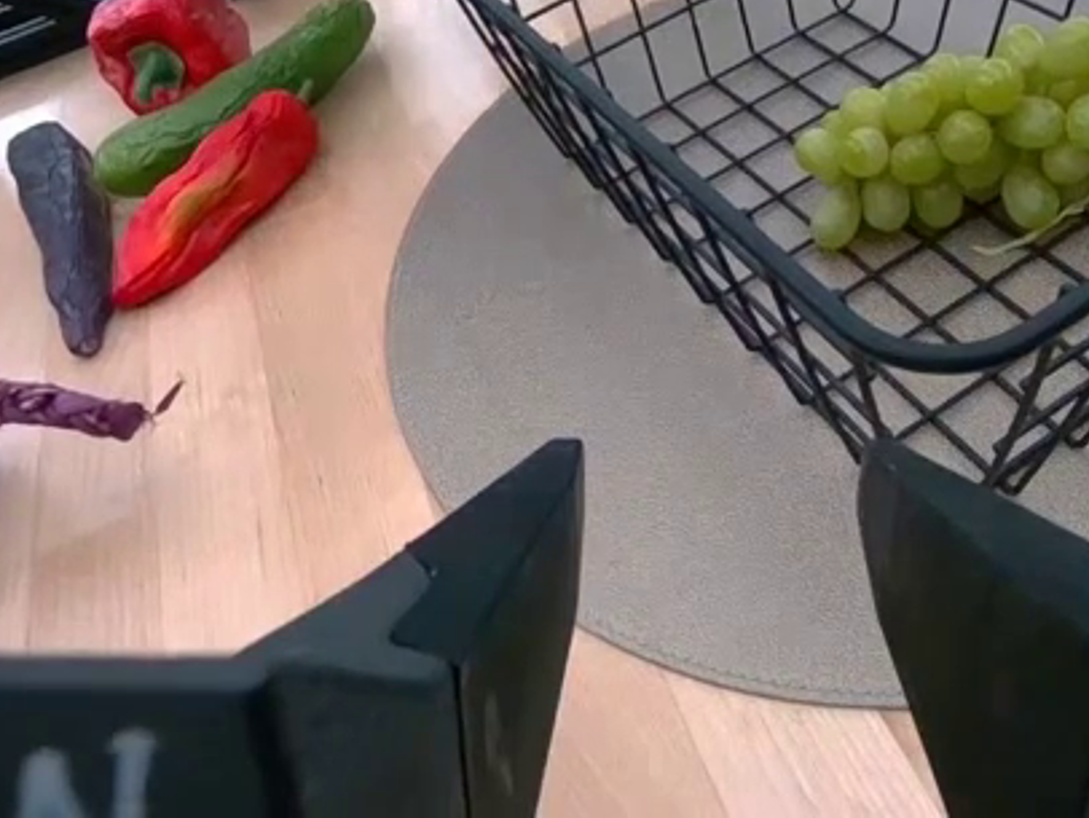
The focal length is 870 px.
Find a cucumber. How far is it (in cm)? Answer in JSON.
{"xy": [301, 65], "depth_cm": 43.7}
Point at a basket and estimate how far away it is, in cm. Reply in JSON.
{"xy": [980, 366], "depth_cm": 12.1}
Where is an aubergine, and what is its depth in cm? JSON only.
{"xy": [68, 210], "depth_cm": 39.5}
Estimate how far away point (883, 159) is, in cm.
27.9
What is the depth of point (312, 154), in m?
0.419
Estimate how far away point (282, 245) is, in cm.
38.5
